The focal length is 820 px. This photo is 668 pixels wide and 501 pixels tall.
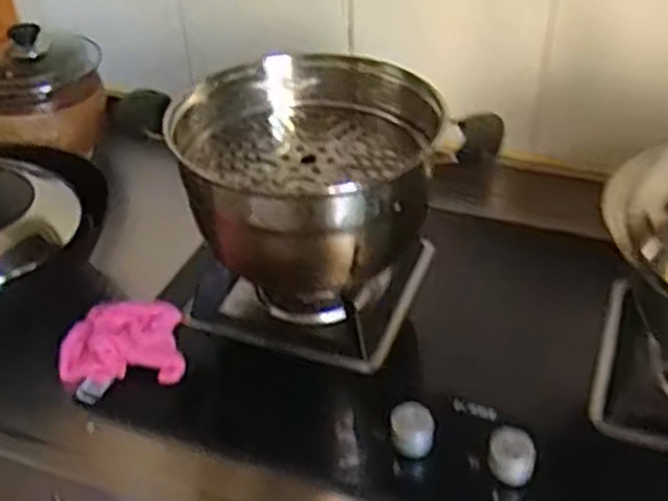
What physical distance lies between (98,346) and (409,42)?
0.521m

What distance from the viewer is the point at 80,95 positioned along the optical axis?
1065 mm

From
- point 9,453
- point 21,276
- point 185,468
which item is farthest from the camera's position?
point 185,468

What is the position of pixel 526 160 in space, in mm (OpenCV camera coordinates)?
(246, -116, 1045)

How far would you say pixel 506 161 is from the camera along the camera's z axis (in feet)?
3.463

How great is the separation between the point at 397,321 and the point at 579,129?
1.152 feet

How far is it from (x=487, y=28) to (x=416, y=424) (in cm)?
49.9

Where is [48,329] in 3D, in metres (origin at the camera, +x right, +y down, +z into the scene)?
(-0.319, 0.088, 0.910)

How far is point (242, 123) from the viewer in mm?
886

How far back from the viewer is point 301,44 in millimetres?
1049

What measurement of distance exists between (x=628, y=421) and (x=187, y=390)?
0.532 m

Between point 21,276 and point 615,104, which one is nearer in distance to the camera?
point 21,276

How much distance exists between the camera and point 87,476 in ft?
3.350

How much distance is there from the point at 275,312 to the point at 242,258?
0.124 metres

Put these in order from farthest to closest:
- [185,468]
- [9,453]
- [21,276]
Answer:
[185,468]
[9,453]
[21,276]

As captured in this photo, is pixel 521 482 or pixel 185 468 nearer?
pixel 521 482

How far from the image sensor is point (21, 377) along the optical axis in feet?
3.009

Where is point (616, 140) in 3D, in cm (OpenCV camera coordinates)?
(34.3, -13.4, 99.4)

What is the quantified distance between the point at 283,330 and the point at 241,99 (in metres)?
0.260

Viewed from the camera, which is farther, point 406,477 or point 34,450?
point 34,450

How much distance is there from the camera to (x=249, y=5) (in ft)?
3.406

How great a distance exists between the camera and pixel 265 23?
3.426 ft

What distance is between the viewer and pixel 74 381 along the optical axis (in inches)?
32.60
